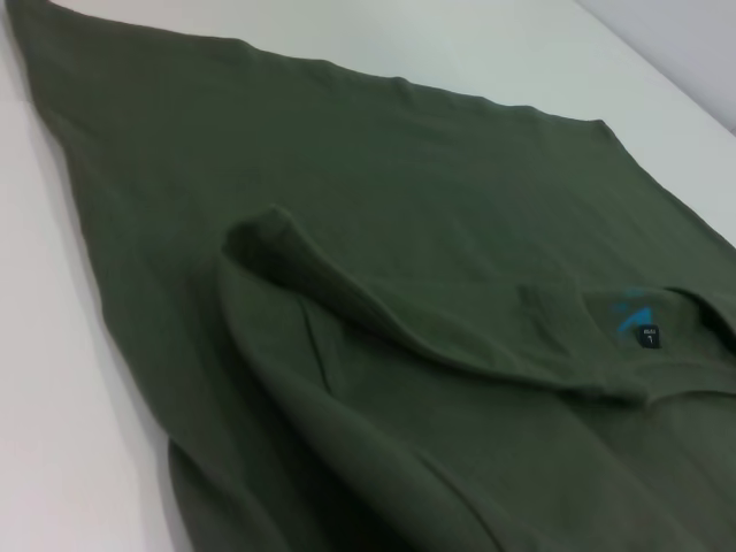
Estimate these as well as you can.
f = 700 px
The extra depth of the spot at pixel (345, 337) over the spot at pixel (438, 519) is 57 mm.
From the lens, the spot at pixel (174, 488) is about 203 mm away.
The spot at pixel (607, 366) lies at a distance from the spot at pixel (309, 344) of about 165 mm.
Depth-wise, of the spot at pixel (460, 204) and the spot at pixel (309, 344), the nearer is the spot at pixel (309, 344).
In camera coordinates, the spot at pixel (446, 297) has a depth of 334 mm.
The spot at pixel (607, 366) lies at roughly 351 mm from the camera.
